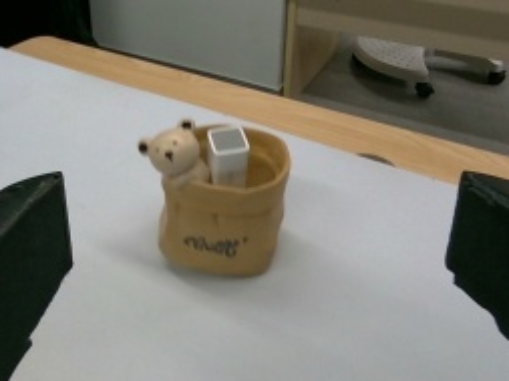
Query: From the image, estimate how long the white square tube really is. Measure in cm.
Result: roughly 3.3 cm
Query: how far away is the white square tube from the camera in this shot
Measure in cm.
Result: roughly 23.7 cm
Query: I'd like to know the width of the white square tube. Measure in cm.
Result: roughly 2.2 cm
